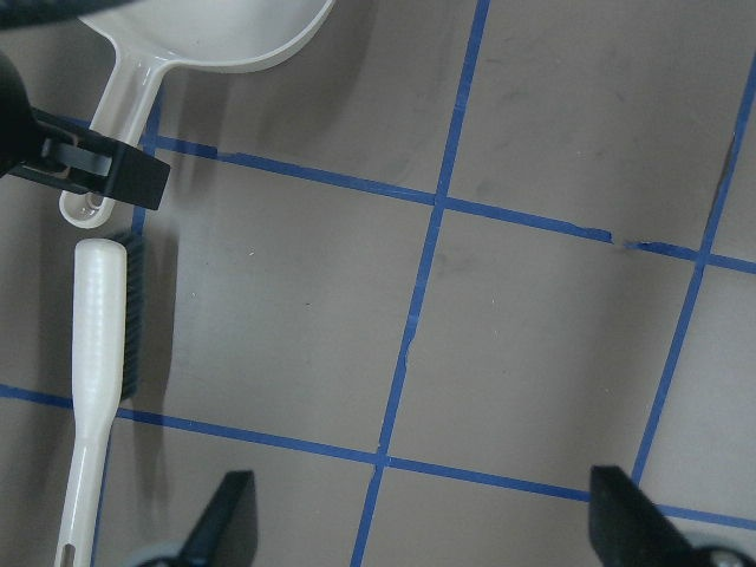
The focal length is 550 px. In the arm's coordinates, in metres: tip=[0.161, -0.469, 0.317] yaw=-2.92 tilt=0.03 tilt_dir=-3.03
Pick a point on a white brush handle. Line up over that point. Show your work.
White brush handle: pixel (100, 259)
Where the gripper would land: (385, 315)
Gap right in the picture ~ -0.212 m
Gap up in the picture ~ 0.056 m
Picture right, in the arm's axes = (cos(yaw), sin(yaw)) = (cos(-2.92), sin(-2.92)) = (-0.976, -0.220)
Picture up, in the arm's axes = (-sin(yaw), cos(yaw)) = (0.220, -0.976)
Move = gap right * picture right + gap up * picture up = -0.212 * (-0.976, -0.220) + 0.056 * (0.220, -0.976) = (0.219, -0.008) m
New position = tip + move = (0.161, -0.469) + (0.219, -0.008) = (0.380, -0.477) m
Length of the move = sqrt(0.219**2 + (-0.008)**2) = 0.219 m
Lined up already (within 0.02 m)? 0.219 >= 0.02, so no
